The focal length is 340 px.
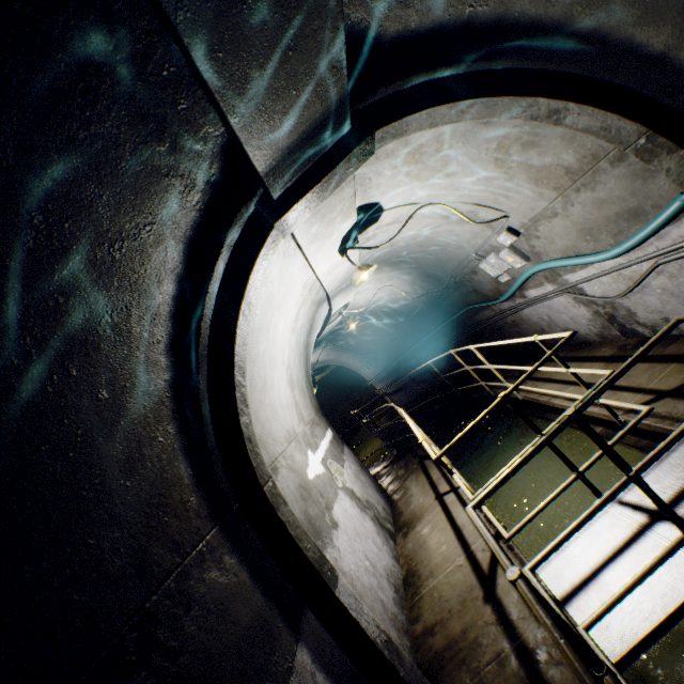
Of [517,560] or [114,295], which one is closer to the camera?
[114,295]

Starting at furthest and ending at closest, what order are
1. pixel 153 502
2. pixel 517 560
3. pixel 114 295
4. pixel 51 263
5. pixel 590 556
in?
pixel 517 560 > pixel 590 556 > pixel 153 502 > pixel 114 295 > pixel 51 263

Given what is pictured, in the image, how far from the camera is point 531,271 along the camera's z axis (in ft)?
17.5

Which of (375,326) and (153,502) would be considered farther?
(375,326)

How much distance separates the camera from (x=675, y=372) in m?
3.70

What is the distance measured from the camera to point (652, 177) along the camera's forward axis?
3033 mm

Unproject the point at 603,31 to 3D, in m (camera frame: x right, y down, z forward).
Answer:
(1.71, -2.04, 2.24)

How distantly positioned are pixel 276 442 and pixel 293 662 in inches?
81.8

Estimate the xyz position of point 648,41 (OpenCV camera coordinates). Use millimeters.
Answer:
(1983, -1948, 2215)

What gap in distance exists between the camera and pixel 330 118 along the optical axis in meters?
2.36

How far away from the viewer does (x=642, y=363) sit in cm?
425

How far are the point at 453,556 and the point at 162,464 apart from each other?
3.58 m

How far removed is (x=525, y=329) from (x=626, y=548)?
17.8 feet

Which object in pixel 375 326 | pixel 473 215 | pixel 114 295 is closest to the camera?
pixel 114 295

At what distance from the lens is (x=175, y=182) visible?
183 cm

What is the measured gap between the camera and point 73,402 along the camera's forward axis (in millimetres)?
1437

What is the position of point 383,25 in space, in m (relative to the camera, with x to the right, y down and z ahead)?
(0.25, -1.92, 2.08)

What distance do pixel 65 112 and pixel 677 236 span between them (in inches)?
185

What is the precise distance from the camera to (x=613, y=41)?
2279mm

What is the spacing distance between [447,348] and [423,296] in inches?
81.1

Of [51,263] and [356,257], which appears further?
[356,257]

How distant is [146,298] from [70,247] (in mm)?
533

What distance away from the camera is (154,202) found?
1745 mm
